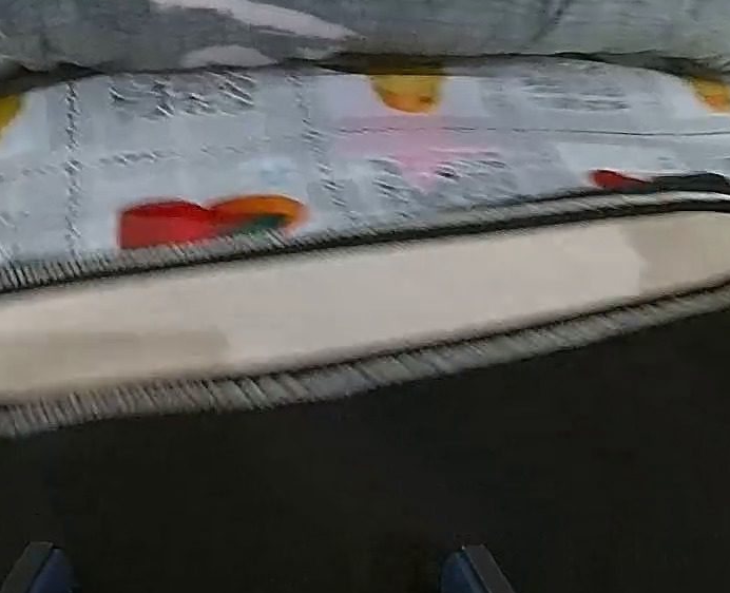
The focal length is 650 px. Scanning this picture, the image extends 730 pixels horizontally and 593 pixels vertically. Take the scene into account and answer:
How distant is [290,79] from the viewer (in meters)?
0.348

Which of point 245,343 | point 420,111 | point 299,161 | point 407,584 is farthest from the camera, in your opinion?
point 420,111

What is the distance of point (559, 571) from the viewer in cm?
12.2

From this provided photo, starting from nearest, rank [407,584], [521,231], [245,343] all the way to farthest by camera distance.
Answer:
1. [407,584]
2. [245,343]
3. [521,231]

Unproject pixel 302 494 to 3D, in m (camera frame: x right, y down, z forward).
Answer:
(-0.012, 0.040, 0.128)

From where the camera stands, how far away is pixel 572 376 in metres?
0.157

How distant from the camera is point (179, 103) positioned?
32.4 centimetres

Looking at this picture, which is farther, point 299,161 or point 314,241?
point 299,161

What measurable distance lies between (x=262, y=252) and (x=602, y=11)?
31.3 centimetres

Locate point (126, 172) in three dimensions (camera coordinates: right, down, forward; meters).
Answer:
(-0.112, -0.062, 0.294)

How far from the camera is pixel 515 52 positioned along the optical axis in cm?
37.8

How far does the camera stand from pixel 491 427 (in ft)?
0.476

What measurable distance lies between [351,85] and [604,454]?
0.889 ft

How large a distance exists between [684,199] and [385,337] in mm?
121

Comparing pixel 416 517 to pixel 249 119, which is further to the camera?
pixel 249 119

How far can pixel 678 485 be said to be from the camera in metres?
0.139

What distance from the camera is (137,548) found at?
0.115 m

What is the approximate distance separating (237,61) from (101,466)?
26.4 cm

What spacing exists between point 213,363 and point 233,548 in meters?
0.046

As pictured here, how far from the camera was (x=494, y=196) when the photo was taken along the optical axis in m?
0.316

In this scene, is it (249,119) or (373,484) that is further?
(249,119)

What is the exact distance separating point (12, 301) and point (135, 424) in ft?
0.167

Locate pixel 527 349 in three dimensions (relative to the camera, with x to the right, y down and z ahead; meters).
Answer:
(0.041, 0.013, 0.161)
